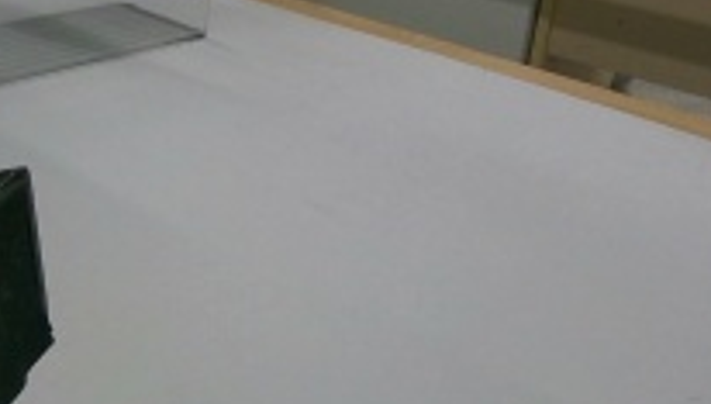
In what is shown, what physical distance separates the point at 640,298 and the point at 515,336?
5.8 cm

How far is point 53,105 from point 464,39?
134.5 centimetres

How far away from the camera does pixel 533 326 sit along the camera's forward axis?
25.7 cm

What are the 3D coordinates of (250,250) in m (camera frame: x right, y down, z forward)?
(-0.039, 0.018, 0.280)

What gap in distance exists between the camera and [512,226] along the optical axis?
0.316 m

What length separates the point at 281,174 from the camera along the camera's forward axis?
1.097 ft

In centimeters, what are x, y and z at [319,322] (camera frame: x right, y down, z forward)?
(-1.2, 3.9, 24.8)

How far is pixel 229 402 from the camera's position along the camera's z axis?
0.214 metres

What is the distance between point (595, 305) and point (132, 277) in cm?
16.2

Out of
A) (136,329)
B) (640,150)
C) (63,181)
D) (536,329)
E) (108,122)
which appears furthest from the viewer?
(640,150)

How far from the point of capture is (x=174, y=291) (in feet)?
0.837

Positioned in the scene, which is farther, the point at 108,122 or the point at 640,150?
the point at 640,150

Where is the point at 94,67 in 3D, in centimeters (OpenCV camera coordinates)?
(-15.3, -7.9, 43.0)

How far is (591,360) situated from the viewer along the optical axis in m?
0.245

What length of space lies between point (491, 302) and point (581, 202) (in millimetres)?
96

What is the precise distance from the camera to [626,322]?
0.265 meters

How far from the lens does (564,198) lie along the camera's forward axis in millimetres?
340

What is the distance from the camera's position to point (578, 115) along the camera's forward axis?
0.430 m

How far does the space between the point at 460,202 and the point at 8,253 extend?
0.859 ft

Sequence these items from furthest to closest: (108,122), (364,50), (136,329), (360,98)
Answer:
(364,50)
(360,98)
(108,122)
(136,329)

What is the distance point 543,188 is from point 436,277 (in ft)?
0.316

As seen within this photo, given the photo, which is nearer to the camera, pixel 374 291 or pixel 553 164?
pixel 374 291

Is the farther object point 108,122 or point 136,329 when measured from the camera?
point 108,122
